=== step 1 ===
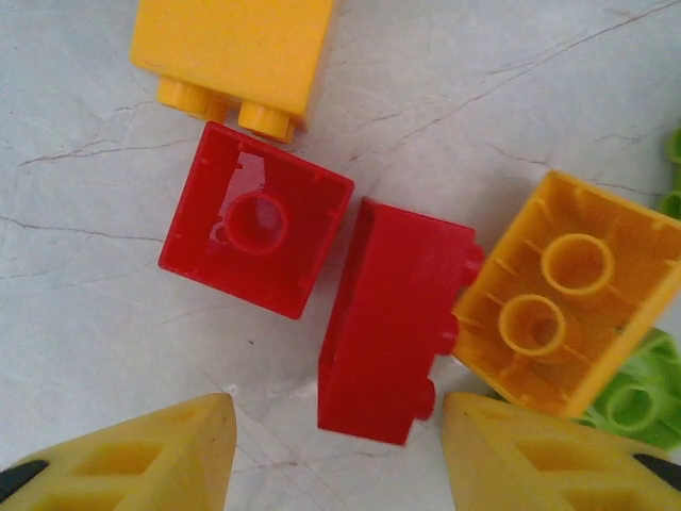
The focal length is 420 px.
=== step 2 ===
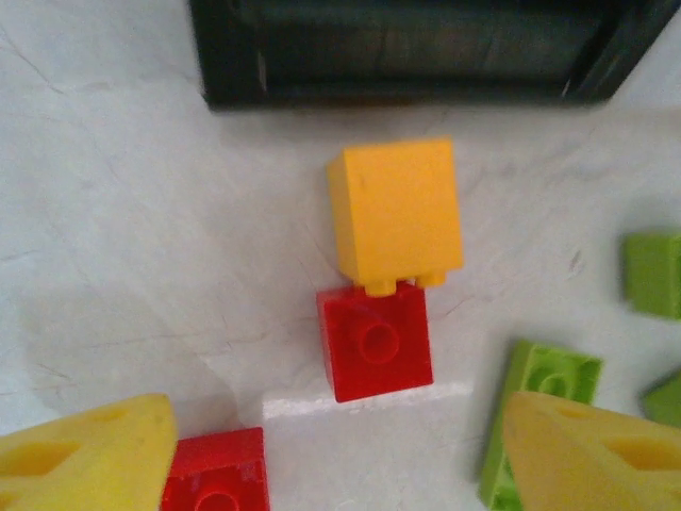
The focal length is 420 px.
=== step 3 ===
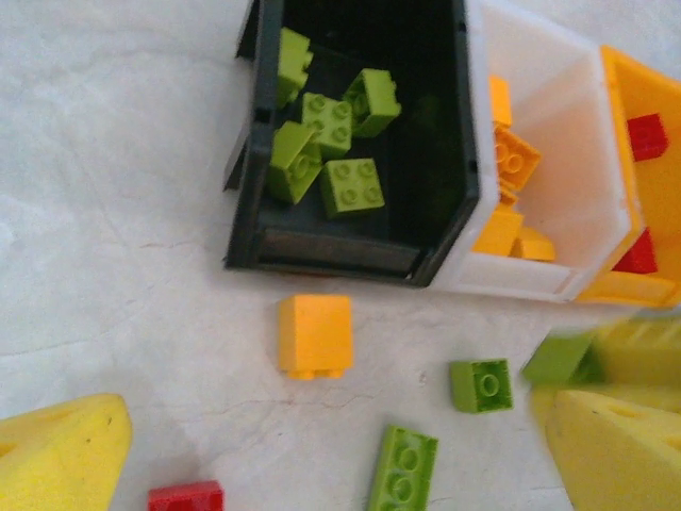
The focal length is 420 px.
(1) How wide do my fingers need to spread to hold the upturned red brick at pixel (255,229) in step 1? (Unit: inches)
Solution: The upturned red brick at pixel (255,229) in step 1: about 1.2 in.
